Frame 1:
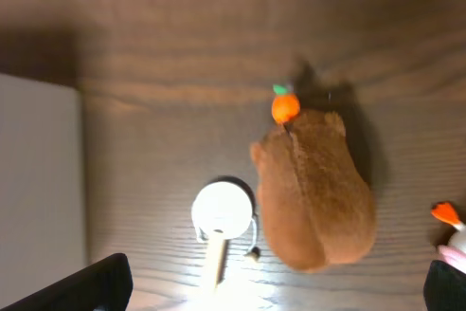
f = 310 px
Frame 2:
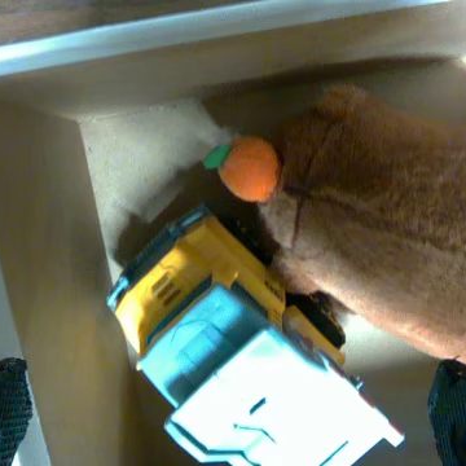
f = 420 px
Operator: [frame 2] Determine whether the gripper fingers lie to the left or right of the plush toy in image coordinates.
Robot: Left.
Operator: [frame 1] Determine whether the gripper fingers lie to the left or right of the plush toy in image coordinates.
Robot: Left.
